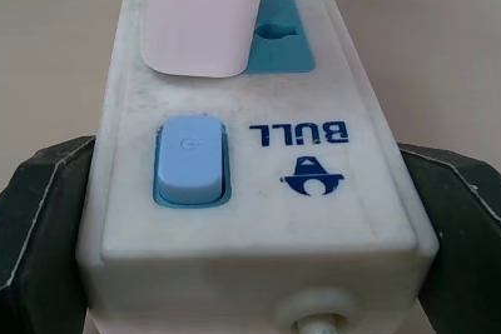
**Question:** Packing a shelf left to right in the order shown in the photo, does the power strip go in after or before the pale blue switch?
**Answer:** After.

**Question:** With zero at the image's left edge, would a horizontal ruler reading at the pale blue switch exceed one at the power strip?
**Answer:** No.

